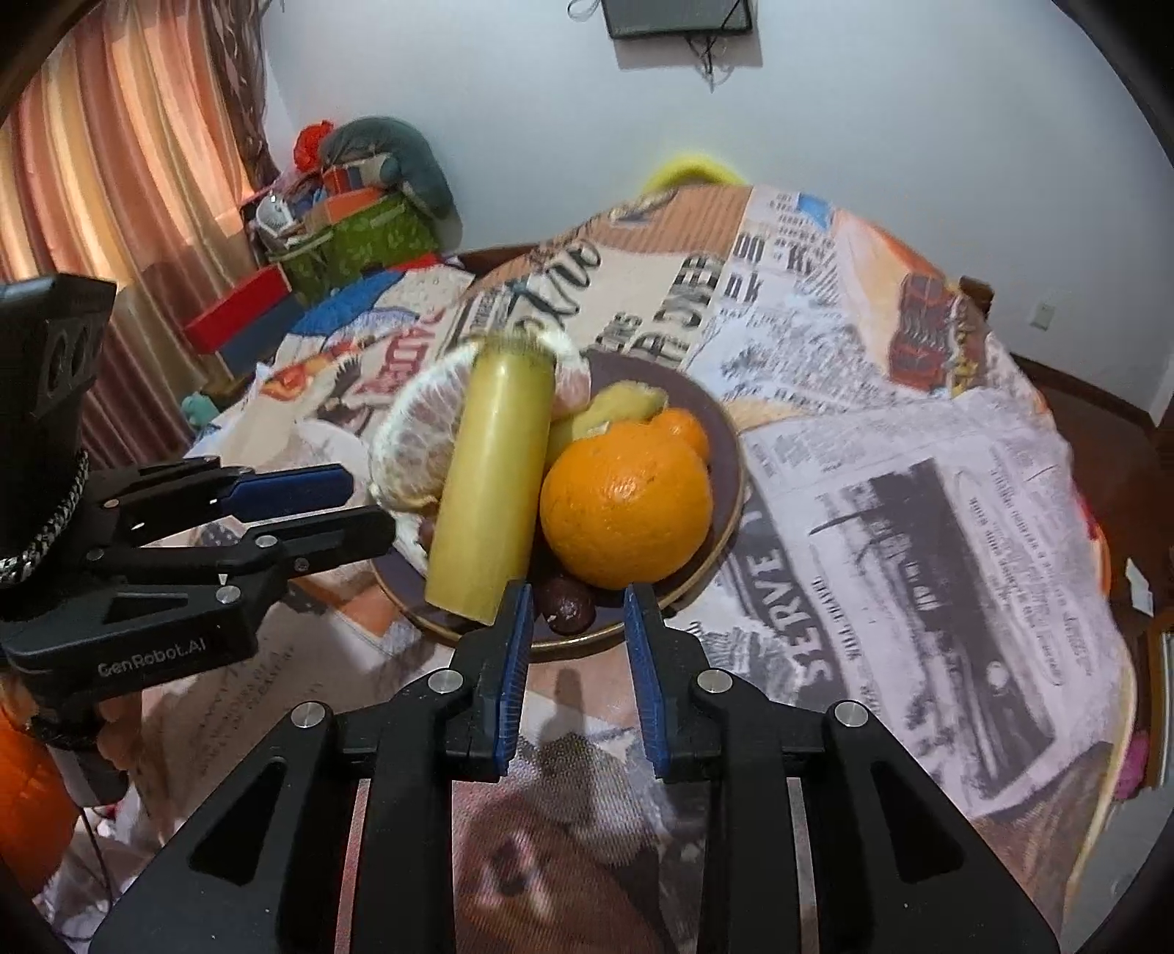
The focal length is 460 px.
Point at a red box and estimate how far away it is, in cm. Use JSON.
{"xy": [266, 286], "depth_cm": 85.7}
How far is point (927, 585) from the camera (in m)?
0.155
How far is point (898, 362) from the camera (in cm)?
26.9
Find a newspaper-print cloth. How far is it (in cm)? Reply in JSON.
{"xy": [910, 561], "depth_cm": 16.3}
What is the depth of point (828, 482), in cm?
19.8
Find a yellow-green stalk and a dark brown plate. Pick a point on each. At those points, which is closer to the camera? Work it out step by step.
Yellow-green stalk: at (486, 518), depth ≈ 15.7 cm
Dark brown plate: at (401, 581), depth ≈ 19.1 cm
Depths: 15.7 < 19.1
Closer: yellow-green stalk
